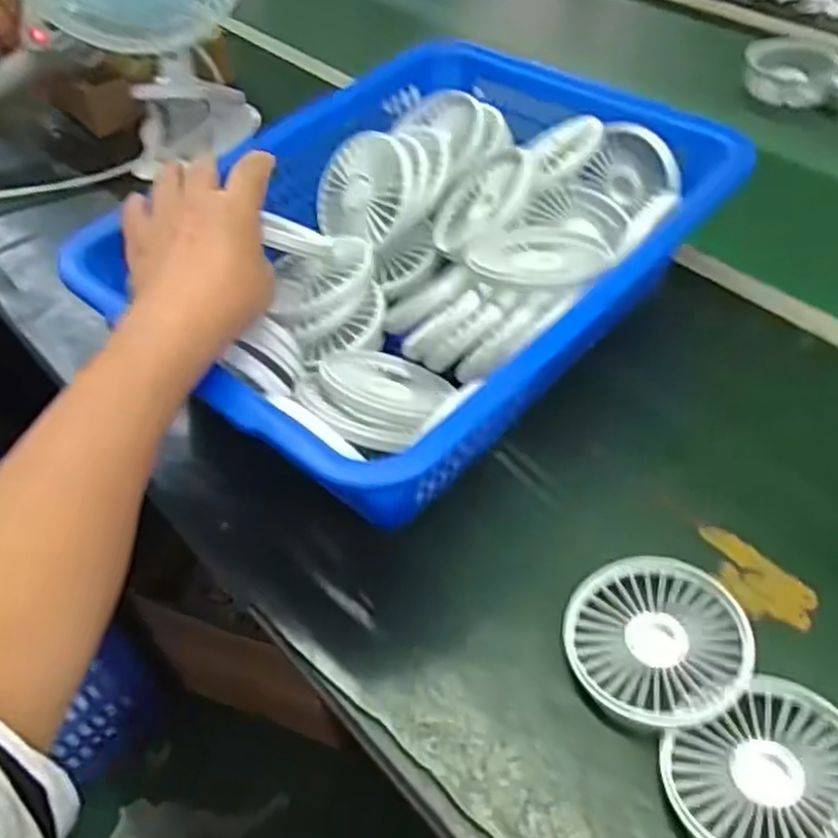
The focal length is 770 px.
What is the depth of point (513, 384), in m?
0.465
